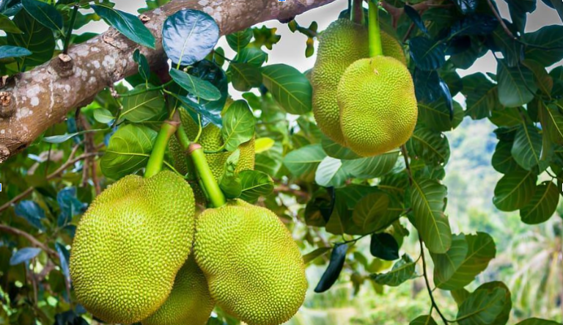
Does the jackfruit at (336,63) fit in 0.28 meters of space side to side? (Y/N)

Y

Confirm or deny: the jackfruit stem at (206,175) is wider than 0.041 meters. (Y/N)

N

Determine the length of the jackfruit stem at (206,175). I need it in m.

0.12 meters

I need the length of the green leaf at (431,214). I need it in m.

0.16 meters

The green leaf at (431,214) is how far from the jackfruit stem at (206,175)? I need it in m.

0.57 meters

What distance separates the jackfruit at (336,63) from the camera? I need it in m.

1.62 meters

